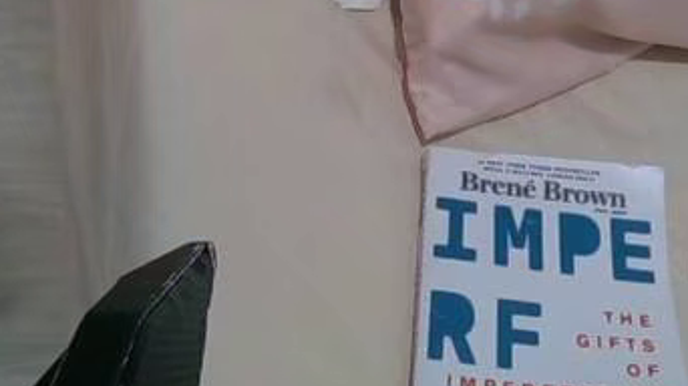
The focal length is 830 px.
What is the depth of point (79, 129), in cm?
54.0
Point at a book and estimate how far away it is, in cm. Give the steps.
Position in the image: (546, 318)
Edges: (417, 324), (678, 340)
Size in the image = √((678 − 417)² + (340 − 324)²) = 261 px
Actual size ≈ 14.8 cm
Distance from the camera = focal length × actual size ÷ size in the image = 830 × 14.8 ÷ 261 = 47.1 cm
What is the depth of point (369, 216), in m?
0.49
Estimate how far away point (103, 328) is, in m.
0.09
